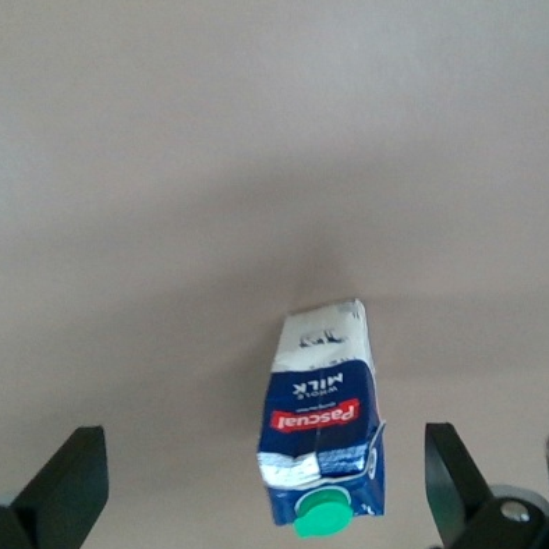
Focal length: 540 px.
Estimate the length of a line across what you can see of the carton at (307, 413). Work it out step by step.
Actual size ≈ 6.5 cm
Opposite edges: (262, 419), (377, 406)
Size in pixels = √((377 - 262)² + (419 - 406)²) = 116 px
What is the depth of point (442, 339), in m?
0.504
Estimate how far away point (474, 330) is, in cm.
50.1
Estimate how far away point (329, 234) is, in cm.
48.6
